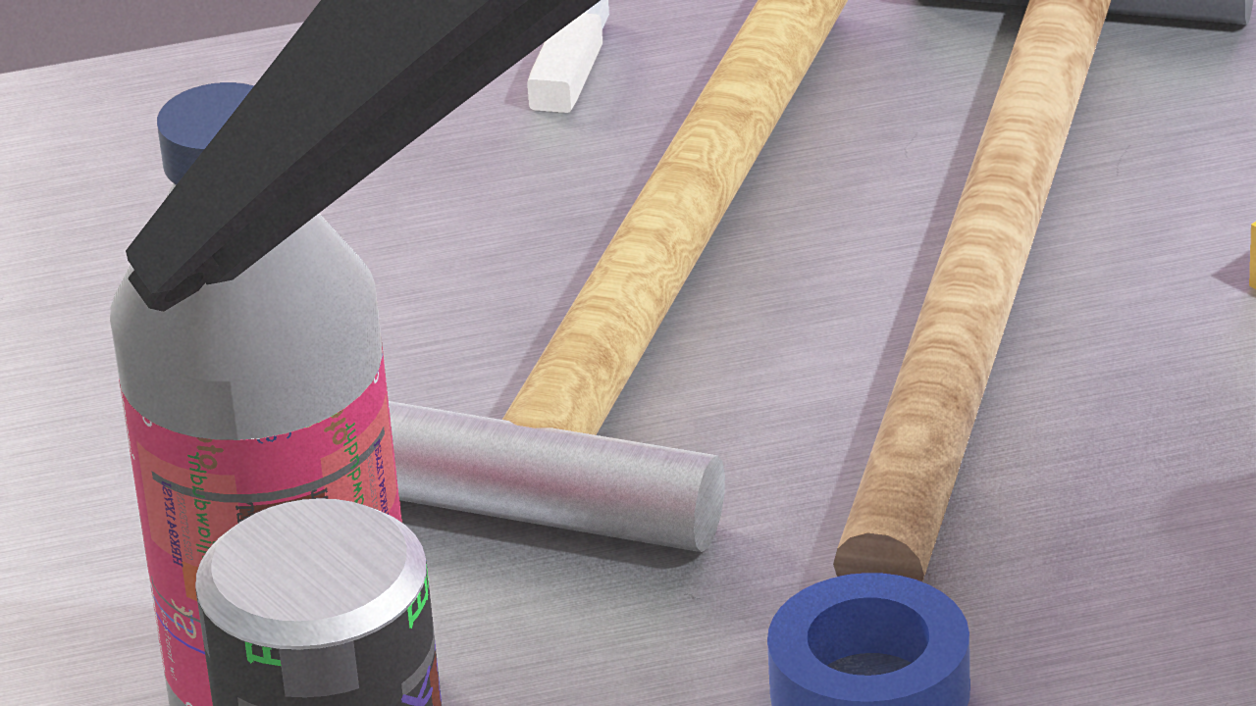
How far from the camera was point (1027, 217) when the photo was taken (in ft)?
4.330

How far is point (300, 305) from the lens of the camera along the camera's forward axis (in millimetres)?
1094

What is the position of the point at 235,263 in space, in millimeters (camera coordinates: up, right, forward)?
(16, -69, 780)

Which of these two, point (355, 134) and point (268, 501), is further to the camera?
point (268, 501)

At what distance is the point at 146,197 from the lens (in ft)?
4.565

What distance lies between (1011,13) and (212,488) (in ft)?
1.420

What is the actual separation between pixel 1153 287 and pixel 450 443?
22.5 centimetres

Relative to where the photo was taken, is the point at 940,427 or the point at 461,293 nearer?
the point at 940,427

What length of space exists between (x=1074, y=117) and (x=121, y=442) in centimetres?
32.3

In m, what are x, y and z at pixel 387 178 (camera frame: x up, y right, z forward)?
(0.054, -0.075, 1.392)

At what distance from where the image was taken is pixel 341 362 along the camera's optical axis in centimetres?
110.2

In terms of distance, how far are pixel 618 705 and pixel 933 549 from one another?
10.5cm

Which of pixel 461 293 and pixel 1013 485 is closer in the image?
pixel 1013 485

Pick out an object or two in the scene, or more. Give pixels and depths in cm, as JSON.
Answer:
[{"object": "hammer", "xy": [615, 328], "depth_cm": 127.9}]

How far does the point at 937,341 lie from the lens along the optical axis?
4.138 ft

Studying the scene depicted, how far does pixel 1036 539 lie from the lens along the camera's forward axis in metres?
1.227

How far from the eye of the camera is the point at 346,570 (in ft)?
3.337

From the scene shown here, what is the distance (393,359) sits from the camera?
51.71 inches
